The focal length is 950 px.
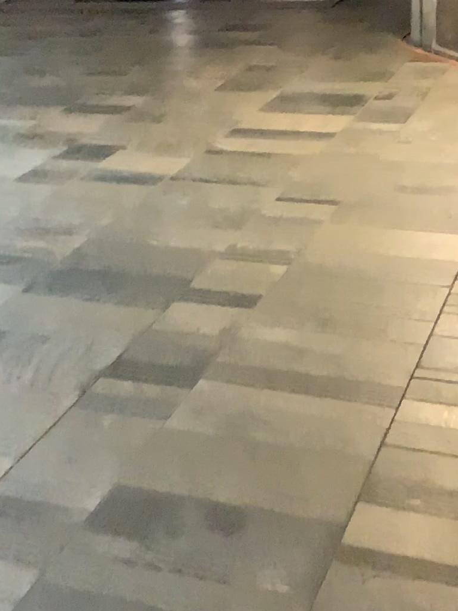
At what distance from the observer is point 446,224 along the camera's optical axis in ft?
12.1

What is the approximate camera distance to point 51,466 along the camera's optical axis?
8.27 feet

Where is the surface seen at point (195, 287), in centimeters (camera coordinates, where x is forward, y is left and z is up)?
(338, 12, 7)

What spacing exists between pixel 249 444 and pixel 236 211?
5.43 ft

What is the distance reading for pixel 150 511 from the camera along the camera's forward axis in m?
2.32

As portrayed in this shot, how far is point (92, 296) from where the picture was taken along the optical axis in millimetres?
3396

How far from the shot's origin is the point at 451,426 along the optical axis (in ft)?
8.25

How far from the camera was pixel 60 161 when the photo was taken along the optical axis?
479cm

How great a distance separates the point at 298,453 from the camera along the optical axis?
2.48 metres

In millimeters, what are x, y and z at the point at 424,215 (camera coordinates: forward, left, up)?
(3791, -787, 362)

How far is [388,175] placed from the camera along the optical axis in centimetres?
424

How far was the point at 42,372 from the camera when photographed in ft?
9.72

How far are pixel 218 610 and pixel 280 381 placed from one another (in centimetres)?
90

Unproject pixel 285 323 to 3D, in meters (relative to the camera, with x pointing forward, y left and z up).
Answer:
(3.10, -0.18, -0.06)
